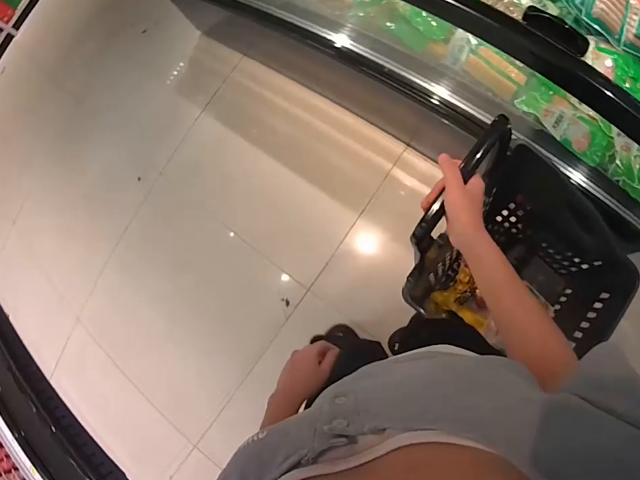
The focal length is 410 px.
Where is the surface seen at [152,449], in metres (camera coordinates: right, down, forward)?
(-0.651, 0.833, 1.377)

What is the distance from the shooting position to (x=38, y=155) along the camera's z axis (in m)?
1.622

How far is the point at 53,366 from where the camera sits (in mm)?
1524

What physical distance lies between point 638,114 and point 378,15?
2.180ft

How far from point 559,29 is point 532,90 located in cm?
36.4

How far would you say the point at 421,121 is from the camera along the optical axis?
133.8 centimetres

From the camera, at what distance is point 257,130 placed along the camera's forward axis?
145.7 cm

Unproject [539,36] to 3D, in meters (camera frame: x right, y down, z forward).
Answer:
(0.336, -0.304, 0.506)

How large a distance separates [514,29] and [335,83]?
35.70 inches

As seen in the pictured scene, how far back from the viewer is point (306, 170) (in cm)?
141.5

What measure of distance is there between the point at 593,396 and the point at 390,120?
126.9cm

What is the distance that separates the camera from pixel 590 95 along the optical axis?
0.506 metres

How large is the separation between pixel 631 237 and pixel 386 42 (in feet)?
2.430

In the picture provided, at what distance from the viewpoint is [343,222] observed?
136.9 cm

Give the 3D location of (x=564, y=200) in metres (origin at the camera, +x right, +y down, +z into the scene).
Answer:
(0.549, -0.080, 0.805)

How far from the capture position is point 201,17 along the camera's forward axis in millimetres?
1430

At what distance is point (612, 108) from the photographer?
0.492 metres
